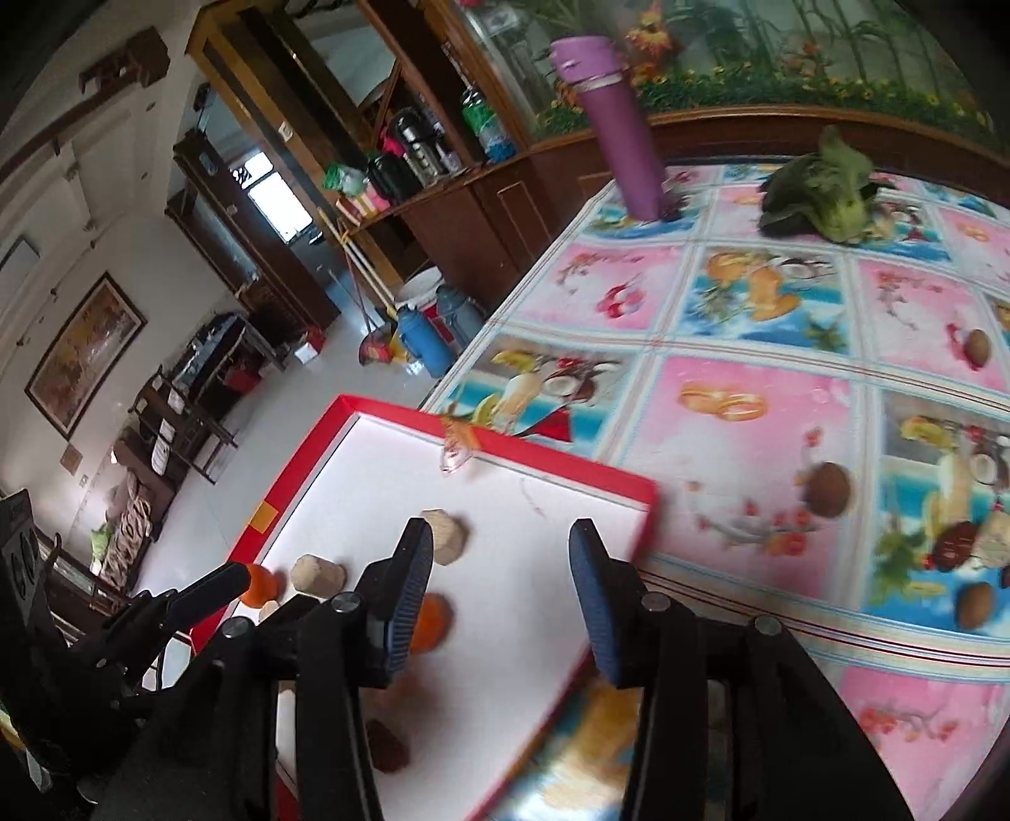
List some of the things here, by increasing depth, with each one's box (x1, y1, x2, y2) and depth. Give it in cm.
red and white box: [230, 396, 658, 821], 15.8 cm
orange ball: [410, 593, 453, 654], 17.0 cm
green plastic bottle: [461, 87, 516, 164], 100.4 cm
blue plastic bottle: [397, 307, 455, 378], 160.6 cm

